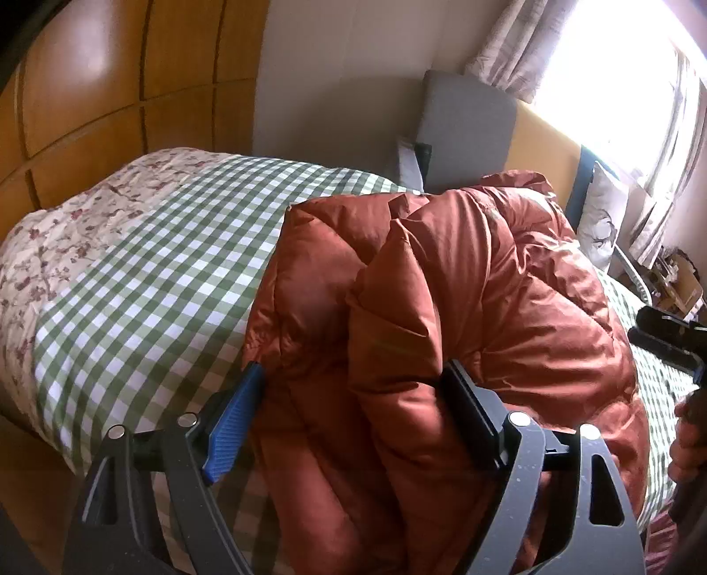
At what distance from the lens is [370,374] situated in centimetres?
9.5

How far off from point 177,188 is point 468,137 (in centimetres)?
94.3

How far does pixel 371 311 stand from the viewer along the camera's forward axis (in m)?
0.10

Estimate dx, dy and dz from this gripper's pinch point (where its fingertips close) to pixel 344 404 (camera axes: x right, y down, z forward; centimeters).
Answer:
(-0.4, 1.0, -2.7)

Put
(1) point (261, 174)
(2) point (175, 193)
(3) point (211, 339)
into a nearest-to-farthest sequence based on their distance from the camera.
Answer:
(3) point (211, 339) < (2) point (175, 193) < (1) point (261, 174)

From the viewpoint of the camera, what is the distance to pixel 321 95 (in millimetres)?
953

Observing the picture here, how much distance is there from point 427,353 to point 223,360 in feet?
0.52

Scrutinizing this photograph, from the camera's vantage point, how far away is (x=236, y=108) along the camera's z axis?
87.2 centimetres

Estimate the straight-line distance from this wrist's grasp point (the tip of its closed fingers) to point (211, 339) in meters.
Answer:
0.13

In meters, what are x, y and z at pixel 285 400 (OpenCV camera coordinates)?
(-0.029, 0.045, 0.106)

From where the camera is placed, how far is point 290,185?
1.278 ft

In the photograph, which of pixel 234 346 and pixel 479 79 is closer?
pixel 234 346

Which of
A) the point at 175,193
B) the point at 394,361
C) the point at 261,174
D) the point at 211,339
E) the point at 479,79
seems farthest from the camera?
the point at 479,79

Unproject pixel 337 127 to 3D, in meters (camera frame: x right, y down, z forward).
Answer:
(-0.071, -0.735, 1.040)

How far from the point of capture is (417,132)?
0.84m

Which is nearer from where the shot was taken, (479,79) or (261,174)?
(261,174)

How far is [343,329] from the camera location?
0.12 m

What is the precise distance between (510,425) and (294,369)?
0.277ft

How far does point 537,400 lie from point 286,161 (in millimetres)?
518

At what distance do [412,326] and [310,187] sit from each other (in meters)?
0.36

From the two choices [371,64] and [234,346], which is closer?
[234,346]

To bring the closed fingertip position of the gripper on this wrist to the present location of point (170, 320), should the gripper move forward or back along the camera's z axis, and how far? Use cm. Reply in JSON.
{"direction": "forward", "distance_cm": 6.4}

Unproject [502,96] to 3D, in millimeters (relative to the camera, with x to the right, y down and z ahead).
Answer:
(569, -757, 715)

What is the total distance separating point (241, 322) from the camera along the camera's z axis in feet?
0.70

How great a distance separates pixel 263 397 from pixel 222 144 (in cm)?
115.1

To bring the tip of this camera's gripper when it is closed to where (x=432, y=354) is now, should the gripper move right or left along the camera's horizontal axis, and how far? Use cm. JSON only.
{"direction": "right", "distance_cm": 2.8}

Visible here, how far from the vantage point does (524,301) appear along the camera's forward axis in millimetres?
112
